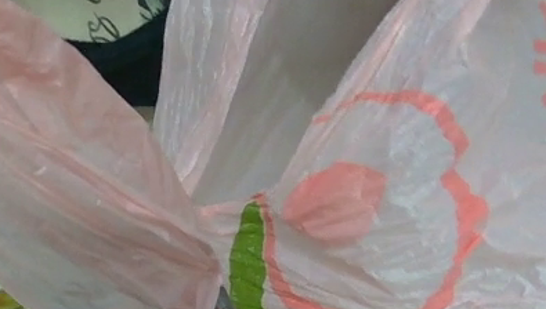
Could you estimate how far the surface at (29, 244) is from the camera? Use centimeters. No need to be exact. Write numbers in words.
eleven centimetres
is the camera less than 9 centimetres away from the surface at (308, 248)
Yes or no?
no
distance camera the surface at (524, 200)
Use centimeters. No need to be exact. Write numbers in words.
nineteen centimetres
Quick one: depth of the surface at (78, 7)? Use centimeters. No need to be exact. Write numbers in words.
twenty-eight centimetres
